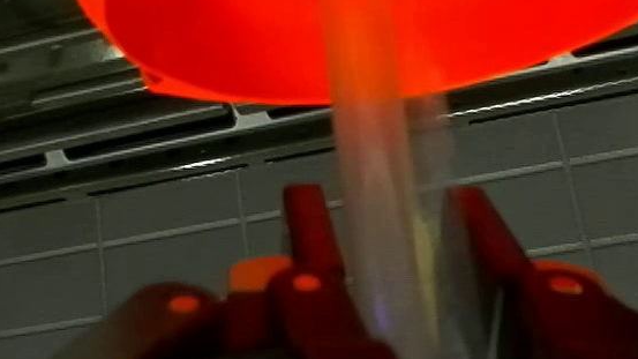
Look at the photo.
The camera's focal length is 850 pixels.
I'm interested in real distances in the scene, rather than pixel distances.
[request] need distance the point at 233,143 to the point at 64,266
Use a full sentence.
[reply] A straight line from the point at 233,143 to the point at 64,266 would be 147 millimeters long.
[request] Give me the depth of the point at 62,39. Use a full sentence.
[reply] Along the camera's viewing axis, the point at 62,39 is 349 millimeters out.
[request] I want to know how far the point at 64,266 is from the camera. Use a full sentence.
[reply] The z-distance from the camera to the point at 64,266 is 547 millimeters.
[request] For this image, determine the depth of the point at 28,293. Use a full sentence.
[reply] Looking through the camera, the point at 28,293 is about 547 millimeters away.
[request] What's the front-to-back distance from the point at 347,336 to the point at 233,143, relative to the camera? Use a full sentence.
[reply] How much farther the point at 233,143 is than the point at 347,336 from the camera: 392 millimeters.
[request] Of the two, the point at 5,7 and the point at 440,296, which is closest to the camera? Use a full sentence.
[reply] The nearer to the camera, of the point at 5,7 and the point at 440,296, is the point at 440,296.
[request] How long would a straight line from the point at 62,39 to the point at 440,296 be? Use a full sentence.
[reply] A string stretched from the point at 62,39 to the point at 440,296 would measure 244 millimeters.
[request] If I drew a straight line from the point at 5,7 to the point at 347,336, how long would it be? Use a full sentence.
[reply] The distance from the point at 5,7 to the point at 347,336 is 262 millimeters.
